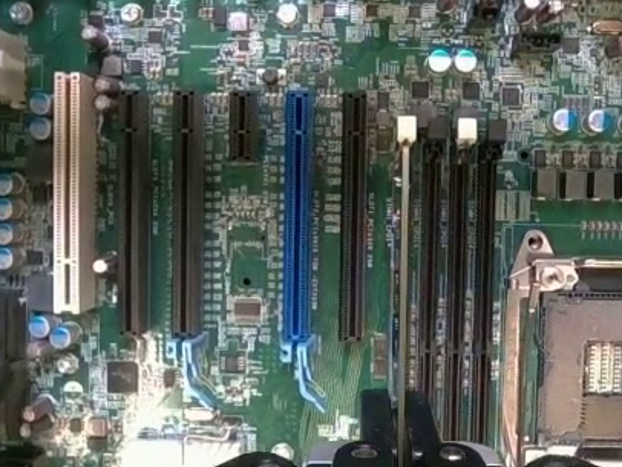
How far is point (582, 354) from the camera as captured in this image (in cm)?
21.8

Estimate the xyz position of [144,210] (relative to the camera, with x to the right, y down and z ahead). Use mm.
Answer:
(-60, -8, 224)

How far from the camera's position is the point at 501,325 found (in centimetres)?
22.1

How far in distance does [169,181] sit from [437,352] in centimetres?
11.9

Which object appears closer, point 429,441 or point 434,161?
point 429,441

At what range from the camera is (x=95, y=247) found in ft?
0.755

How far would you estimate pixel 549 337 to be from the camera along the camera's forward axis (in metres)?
0.219

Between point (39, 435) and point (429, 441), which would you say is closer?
point (429, 441)

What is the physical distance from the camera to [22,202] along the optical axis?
0.759 feet

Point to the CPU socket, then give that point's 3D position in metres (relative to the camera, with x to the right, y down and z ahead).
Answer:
(605,351), at (0.110, 0.044, 0.218)

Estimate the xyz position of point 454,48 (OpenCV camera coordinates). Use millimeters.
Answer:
(53, -68, 219)

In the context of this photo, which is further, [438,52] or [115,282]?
[115,282]

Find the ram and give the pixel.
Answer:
(403,313)

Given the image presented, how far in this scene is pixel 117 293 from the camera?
0.737ft

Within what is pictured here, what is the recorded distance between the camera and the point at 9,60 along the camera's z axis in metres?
0.215

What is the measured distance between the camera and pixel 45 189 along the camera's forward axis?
9.15 inches

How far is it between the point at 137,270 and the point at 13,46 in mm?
92

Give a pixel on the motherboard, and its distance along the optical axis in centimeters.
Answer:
(256,251), 22.8 centimeters

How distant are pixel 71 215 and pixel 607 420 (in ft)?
0.687

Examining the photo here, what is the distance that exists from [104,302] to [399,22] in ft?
0.500
